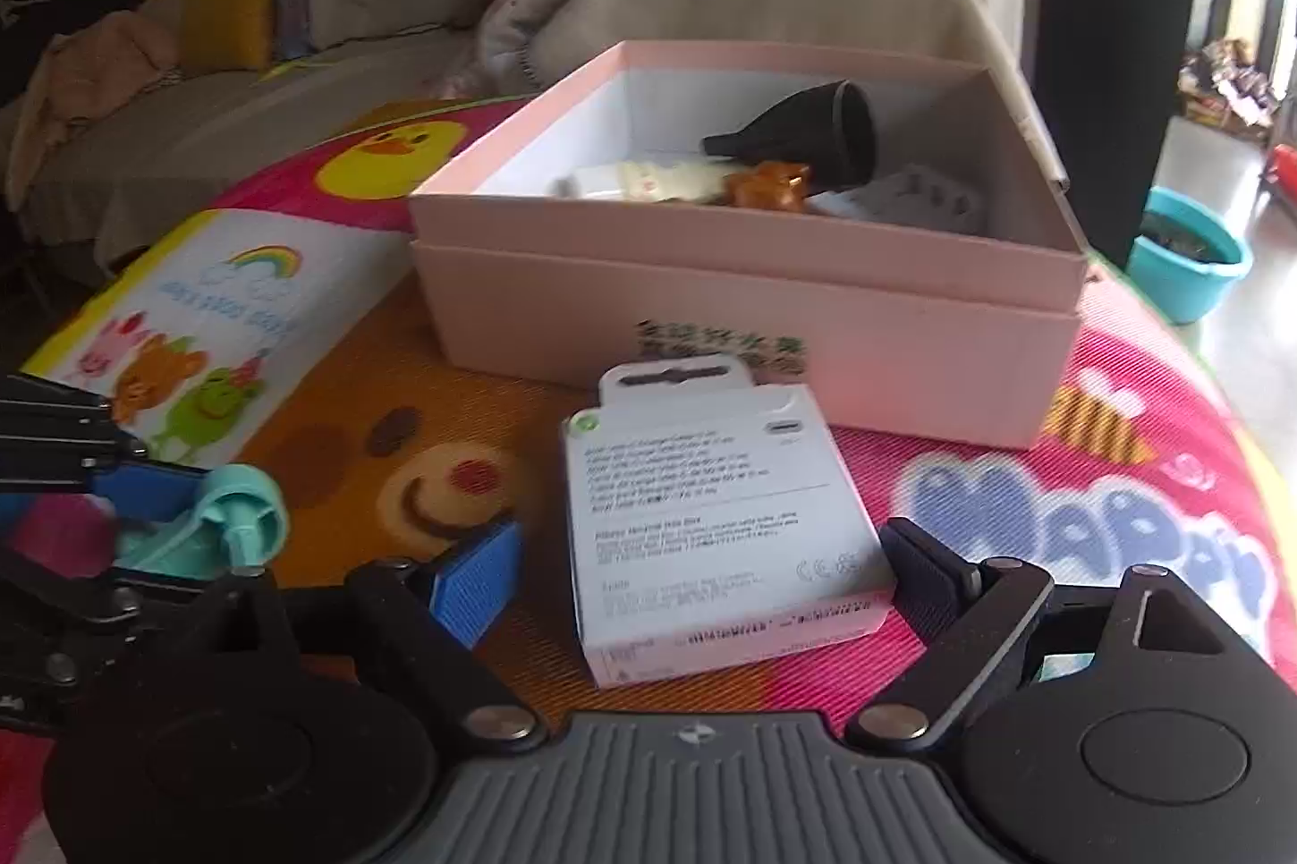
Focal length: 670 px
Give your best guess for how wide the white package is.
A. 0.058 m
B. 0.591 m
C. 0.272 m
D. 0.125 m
A
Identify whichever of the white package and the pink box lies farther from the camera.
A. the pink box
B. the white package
A
